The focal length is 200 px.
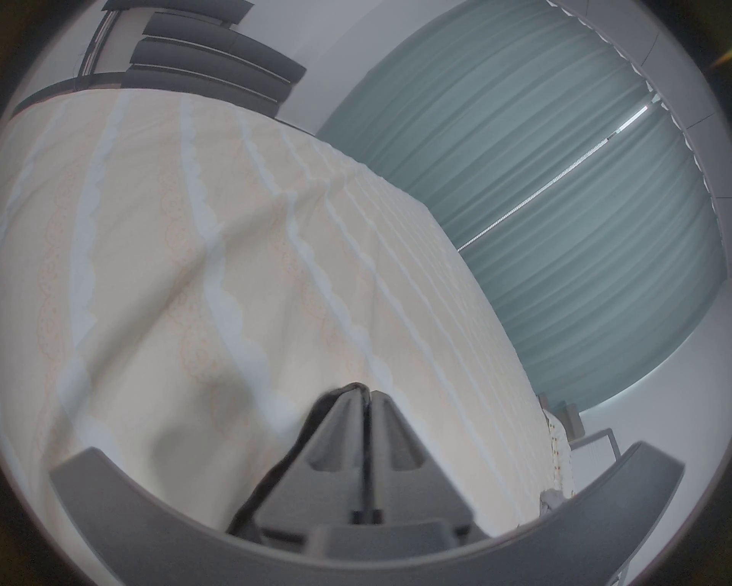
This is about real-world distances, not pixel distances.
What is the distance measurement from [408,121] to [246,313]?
1.748 metres

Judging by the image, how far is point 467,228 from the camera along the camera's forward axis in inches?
45.96

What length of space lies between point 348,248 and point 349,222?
54 millimetres

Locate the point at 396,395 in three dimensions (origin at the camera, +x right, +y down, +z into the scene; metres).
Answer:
(0.024, 0.078, 0.141)

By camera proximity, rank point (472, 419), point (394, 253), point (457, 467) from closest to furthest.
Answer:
1. point (457, 467)
2. point (472, 419)
3. point (394, 253)

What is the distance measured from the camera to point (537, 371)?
3.598 ft

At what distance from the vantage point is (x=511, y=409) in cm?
36.1

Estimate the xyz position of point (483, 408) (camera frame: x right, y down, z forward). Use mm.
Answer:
(178, 173, 246)

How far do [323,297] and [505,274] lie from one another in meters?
1.340

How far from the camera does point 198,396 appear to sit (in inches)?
2.37

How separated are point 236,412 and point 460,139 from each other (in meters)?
1.627

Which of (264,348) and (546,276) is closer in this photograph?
(264,348)

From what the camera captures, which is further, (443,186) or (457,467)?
(443,186)

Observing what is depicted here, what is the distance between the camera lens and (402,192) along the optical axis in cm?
71.1

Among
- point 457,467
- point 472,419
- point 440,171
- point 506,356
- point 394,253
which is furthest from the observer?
point 440,171

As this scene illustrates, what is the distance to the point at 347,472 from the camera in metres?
0.045

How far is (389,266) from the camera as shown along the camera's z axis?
0.251m

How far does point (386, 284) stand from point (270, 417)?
0.566ft

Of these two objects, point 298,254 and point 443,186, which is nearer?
point 298,254

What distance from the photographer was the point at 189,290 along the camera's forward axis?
0.077m

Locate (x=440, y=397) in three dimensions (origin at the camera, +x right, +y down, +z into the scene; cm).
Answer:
(7.6, 10.6, 18.0)

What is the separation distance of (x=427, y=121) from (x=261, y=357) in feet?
5.635

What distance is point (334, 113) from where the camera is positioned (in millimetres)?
1448
